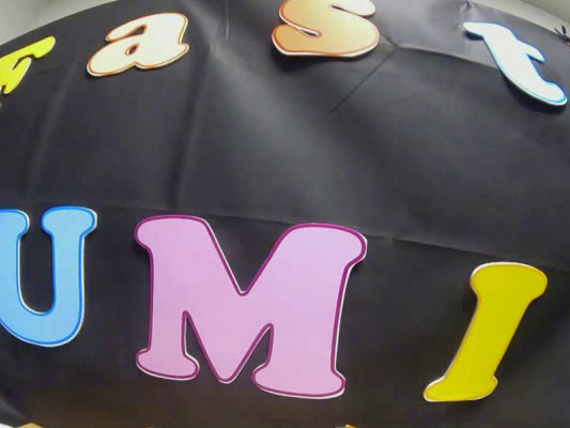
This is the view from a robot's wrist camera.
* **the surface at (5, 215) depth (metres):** 0.535
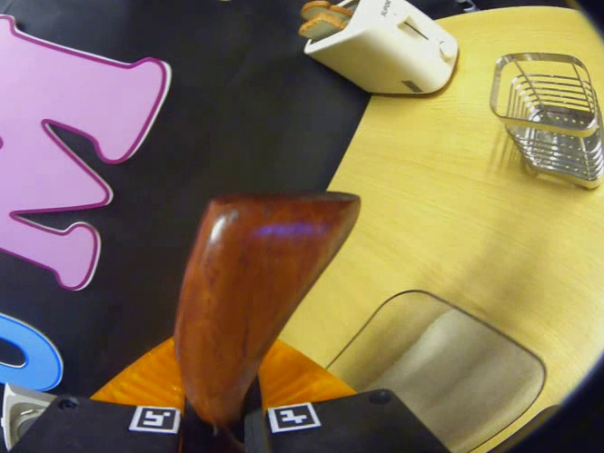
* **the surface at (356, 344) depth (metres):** 0.356
